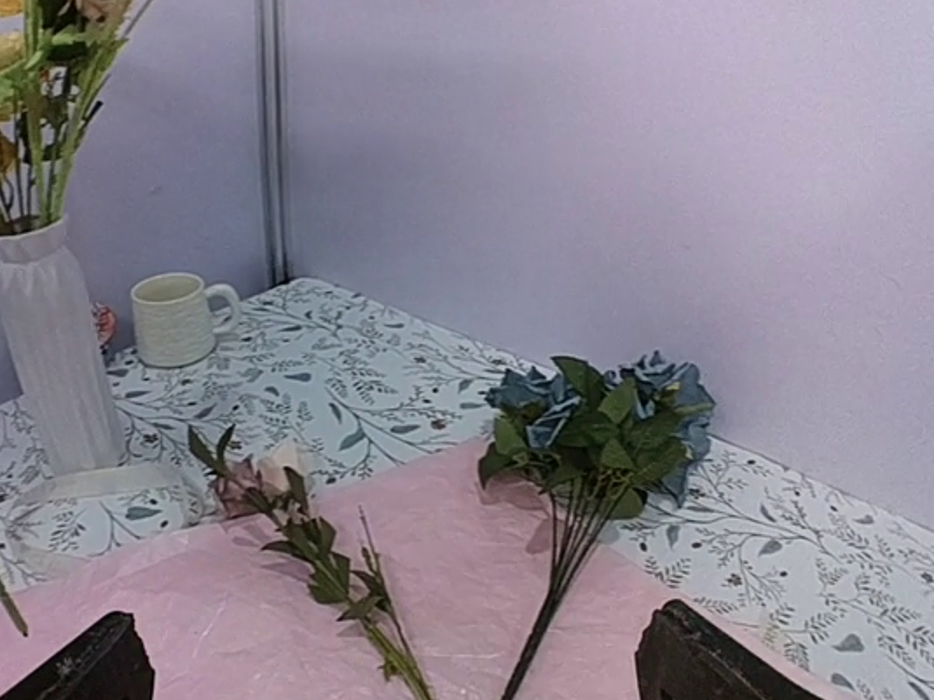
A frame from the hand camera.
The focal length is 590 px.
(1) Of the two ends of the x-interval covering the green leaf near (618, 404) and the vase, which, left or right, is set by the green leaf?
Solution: right
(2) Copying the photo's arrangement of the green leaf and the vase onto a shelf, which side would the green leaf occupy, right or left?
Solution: right
